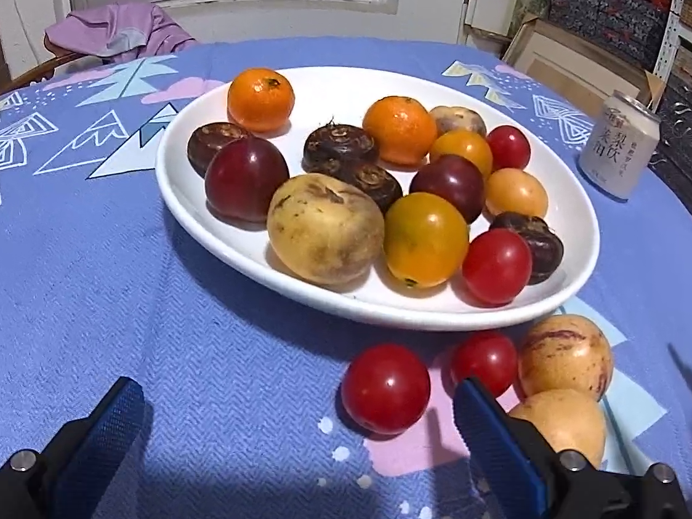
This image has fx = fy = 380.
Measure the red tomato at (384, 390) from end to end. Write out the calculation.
Actual size ~ 2.9 cm
Endpoints: (366, 428), (406, 348)
Size in pixels = sqrt((406 - 366)**2 + (428 - 348)**2) = 89 px
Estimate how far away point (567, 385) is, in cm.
11.1
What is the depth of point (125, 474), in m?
0.108
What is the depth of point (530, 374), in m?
0.124
